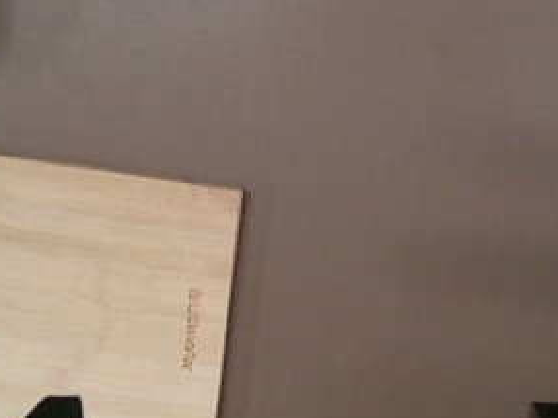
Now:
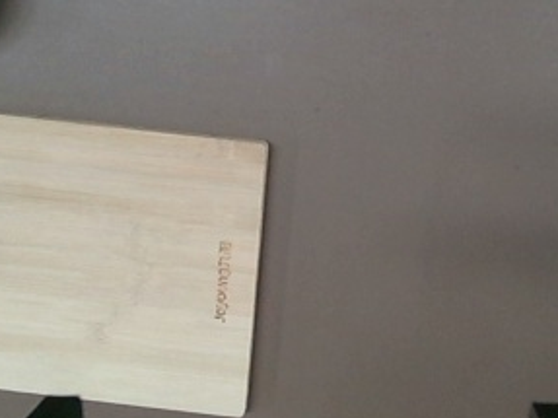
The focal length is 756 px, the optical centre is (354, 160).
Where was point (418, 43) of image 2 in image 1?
[399, 94]
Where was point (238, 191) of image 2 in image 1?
[210, 238]
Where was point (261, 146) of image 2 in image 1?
[235, 193]
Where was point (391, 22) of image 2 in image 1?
[372, 71]
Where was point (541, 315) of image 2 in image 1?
[516, 373]
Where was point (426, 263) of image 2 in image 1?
[400, 316]
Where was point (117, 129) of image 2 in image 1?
[88, 171]
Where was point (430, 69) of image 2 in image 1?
[410, 120]
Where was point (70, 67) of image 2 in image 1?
[43, 105]
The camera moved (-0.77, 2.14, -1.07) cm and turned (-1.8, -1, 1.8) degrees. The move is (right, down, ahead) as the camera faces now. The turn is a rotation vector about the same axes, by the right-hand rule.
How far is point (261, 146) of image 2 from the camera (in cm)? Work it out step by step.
In image 1: (235, 193)
Lens distortion: small
Corrected for the turn = (235, 193) rotated by (1.8, 1, -1.8) degrees = (249, 173)
Shift in y = 173 − 146 = 27 px
Pixels from centre = 173 − 160 = 13 px
Depth = (focal length × move down − pixels from centre × move ahead) ÷ shift = (756 × 2.14 − 13 × (-1.07)) ÷ 27 = (1617.84 − (-13.91)) ÷ 27 = 1631.75 ÷ 27 = 60.4 cm
